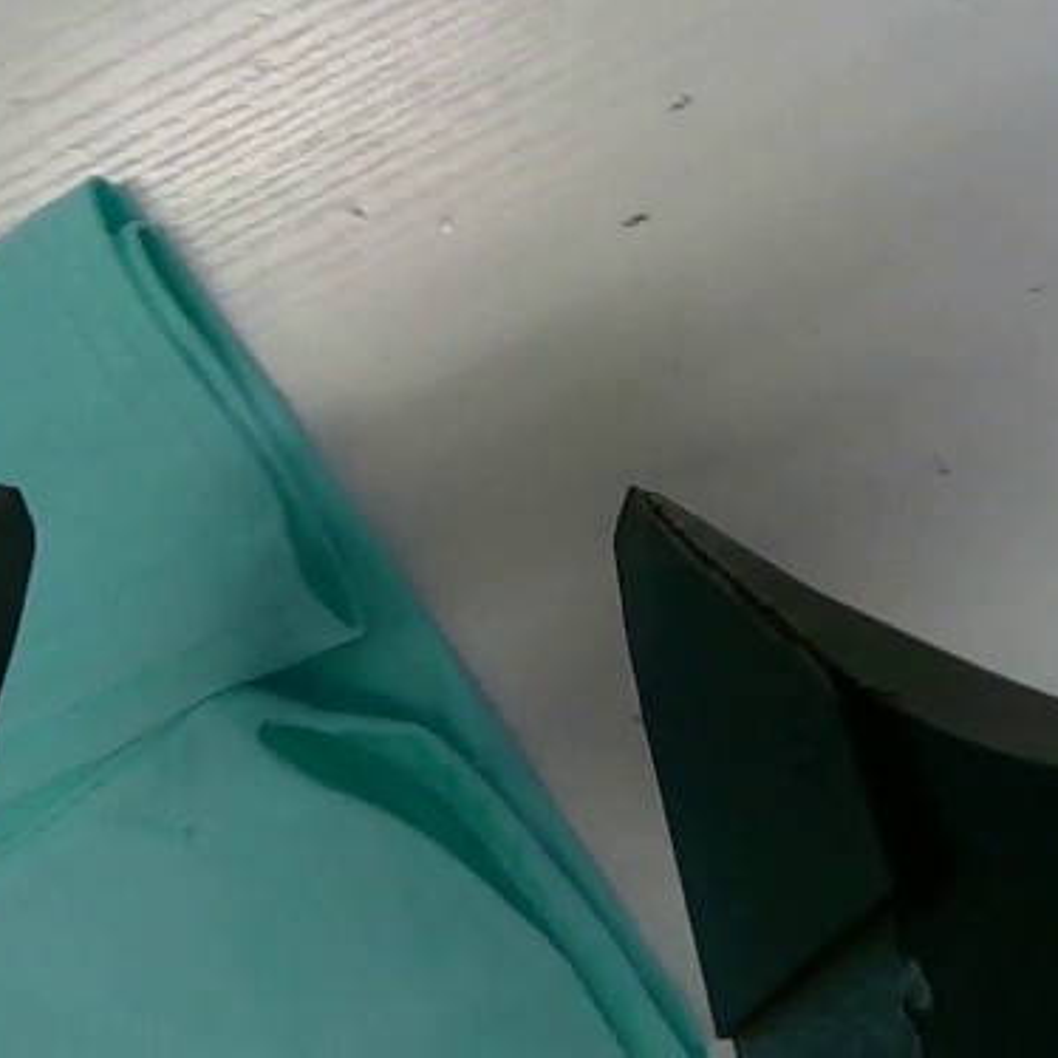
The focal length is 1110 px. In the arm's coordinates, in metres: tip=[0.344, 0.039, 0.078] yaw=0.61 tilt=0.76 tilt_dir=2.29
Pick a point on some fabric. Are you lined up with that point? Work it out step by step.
Fabric: pixel (264, 833)
Where the gripper would land, going straight down: (372, 436)
Offset right in the image ~ -0.022 m
Offset up in the image ~ -0.084 m
Image right, in the arm's axes = (cos(yaw), sin(yaw)) = (cos(0.61), sin(0.61)) = (0.820, 0.573)
Image up, in the arm's axes = (-sin(yaw), cos(yaw)) = (-0.573, 0.820)
Move = offset right * image right + offset up * image up = -0.022 * (0.820, 0.573) + (-0.084) * (-0.573, 0.820) = (0.030, -0.081) m
Target = tip + move = (0.344, 0.039) + (0.030, -0.081) = (0.374, -0.042) m
Distance to move = sqrt(0.030**2 + (-0.081)**2) = 0.086 m
Lined up (within 0.02 m)? 0.086 >= 0.02, so no
